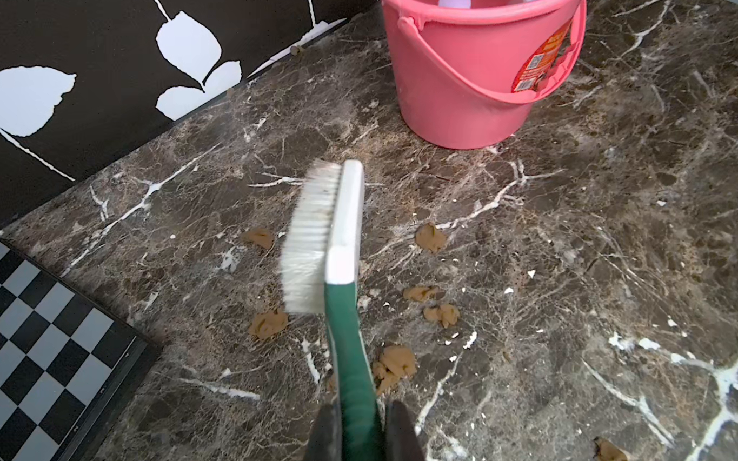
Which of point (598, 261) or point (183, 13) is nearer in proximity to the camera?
point (598, 261)

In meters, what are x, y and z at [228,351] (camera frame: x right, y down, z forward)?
(-0.137, 0.109, 0.354)

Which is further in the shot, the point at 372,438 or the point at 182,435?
the point at 182,435

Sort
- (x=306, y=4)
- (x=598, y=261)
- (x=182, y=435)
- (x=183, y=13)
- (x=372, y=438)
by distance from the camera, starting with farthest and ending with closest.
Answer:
1. (x=306, y=4)
2. (x=183, y=13)
3. (x=598, y=261)
4. (x=182, y=435)
5. (x=372, y=438)

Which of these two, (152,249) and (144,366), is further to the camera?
(152,249)

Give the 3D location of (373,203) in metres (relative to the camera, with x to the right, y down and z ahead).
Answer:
(0.004, -0.029, 0.410)

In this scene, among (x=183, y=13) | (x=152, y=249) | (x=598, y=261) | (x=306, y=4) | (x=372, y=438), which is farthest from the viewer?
(x=306, y=4)

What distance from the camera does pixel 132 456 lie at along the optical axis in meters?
0.32

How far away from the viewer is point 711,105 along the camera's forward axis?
415mm

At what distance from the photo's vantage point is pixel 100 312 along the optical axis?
1.169 feet

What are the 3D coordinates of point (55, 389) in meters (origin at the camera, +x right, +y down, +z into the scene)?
(-0.286, 0.135, 0.327)

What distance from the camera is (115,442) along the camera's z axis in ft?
1.08

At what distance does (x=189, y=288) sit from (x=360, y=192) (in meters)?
0.32

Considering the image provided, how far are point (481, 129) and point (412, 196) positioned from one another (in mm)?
98

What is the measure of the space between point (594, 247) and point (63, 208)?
2.064 feet

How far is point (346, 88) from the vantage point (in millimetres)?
503

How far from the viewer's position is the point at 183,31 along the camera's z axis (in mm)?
475

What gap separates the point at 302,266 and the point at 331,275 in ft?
0.05

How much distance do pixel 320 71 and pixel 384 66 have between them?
94mm

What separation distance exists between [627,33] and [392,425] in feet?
1.95

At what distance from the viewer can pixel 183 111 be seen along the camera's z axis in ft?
1.79

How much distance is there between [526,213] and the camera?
1.253ft

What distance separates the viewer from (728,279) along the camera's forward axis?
331 millimetres
